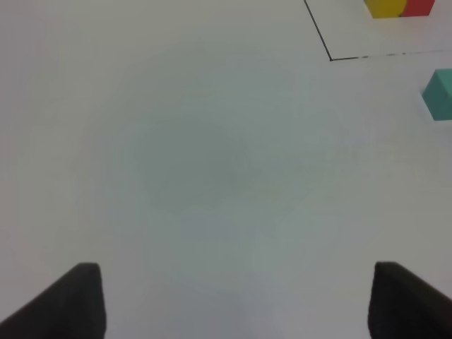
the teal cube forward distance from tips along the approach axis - 36 cm.
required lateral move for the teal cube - Right.
